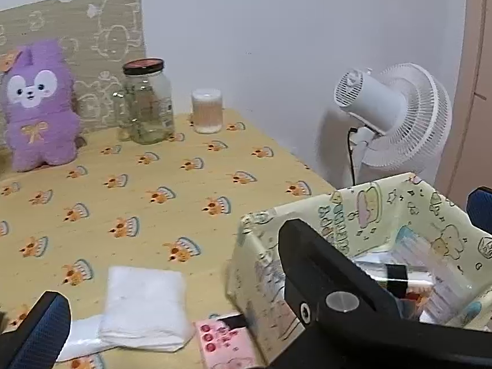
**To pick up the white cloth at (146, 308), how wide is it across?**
67 millimeters

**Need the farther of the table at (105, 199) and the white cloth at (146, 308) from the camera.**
The table

